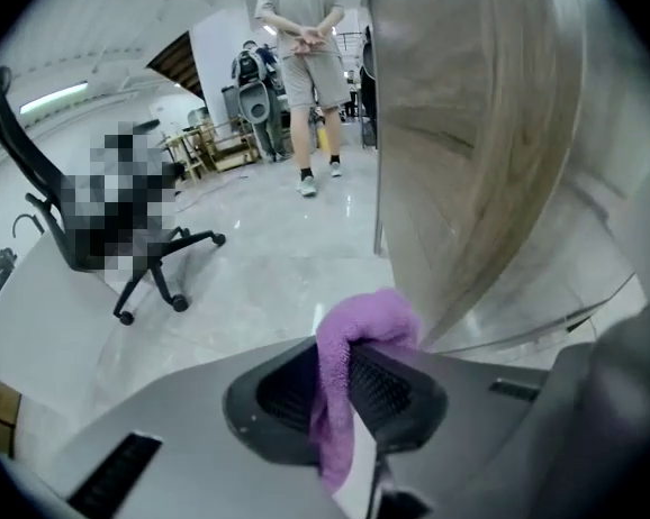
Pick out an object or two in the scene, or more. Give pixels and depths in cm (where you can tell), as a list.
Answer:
- black office chair (84, 228)
- cloth (334, 362): 9.4 cm
- person (306, 58)

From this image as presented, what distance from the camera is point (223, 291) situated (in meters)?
0.593

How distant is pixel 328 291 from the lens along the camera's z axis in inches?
21.57

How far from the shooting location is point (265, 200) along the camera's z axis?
1.109 meters

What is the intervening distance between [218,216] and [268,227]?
511mm

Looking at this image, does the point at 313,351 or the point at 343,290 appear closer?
the point at 313,351

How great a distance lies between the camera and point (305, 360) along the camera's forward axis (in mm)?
88

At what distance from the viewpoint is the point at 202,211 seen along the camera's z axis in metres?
1.175

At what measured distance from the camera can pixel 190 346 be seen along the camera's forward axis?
0.440 metres

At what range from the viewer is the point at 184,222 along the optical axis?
1090 mm

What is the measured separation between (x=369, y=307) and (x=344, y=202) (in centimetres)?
92.4

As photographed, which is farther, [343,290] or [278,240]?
[278,240]

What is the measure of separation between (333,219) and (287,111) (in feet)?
6.867

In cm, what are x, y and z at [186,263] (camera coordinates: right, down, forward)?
(-71.9, 2.4, 73.8)

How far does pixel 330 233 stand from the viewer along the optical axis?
2.501ft

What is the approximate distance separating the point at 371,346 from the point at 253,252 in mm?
737

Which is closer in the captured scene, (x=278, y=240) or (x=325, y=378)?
(x=325, y=378)

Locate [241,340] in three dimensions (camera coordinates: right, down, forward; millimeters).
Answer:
(-251, 247, 455)
